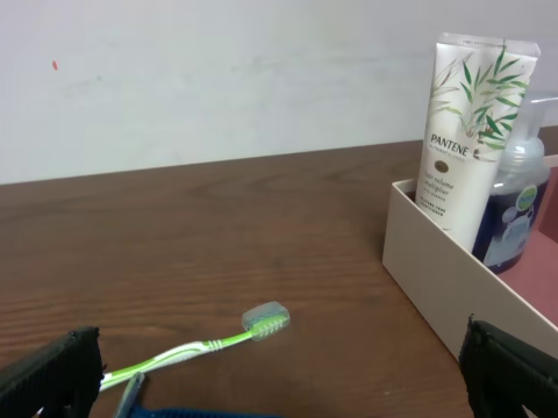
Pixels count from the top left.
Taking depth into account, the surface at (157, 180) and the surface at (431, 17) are 476 millimeters apart.
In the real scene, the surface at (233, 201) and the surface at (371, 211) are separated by 181 millimeters, point to point.
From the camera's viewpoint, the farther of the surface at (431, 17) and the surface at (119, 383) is the surface at (431, 17).
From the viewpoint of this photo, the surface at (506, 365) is 71 millimeters away.
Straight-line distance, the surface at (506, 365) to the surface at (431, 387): 229 millimeters.
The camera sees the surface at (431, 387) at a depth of 268 millimeters.
